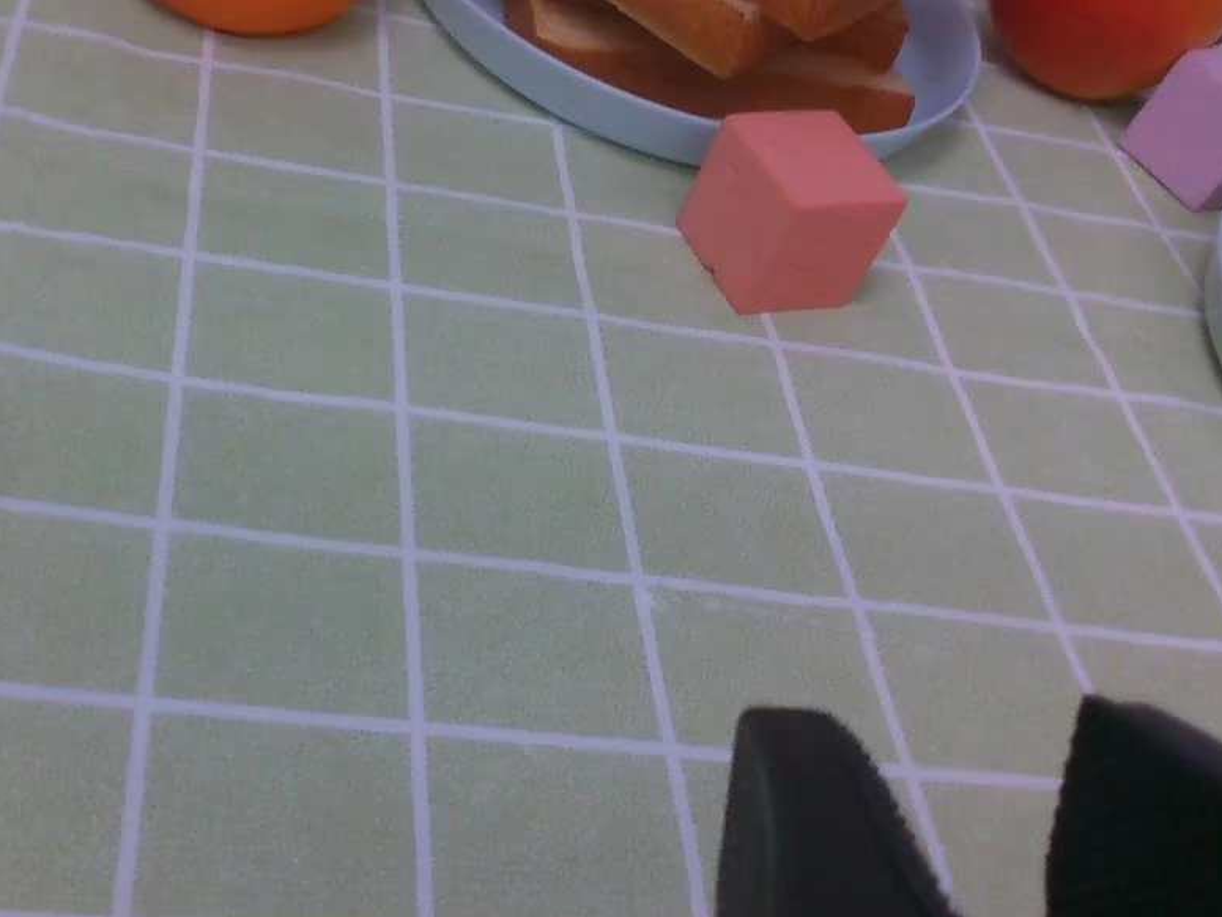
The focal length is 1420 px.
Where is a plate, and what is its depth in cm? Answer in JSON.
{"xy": [646, 126], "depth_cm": 37.8}
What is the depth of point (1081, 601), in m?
0.309
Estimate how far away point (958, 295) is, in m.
0.378
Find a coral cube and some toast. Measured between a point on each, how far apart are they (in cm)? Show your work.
Coral cube: pixel (794, 205), depth ≈ 32.6 cm
Toast: pixel (808, 79), depth ≈ 40.1 cm
Offset across the image ≈ 5.4 cm
Depth offset = 40.1 - 32.6 = 7.5 cm
Distance = sqrt(offset across the image^2 + depth offset^2) = sqrt(5.4^2 + 7.5^2) = 9.2 cm
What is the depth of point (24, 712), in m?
0.228
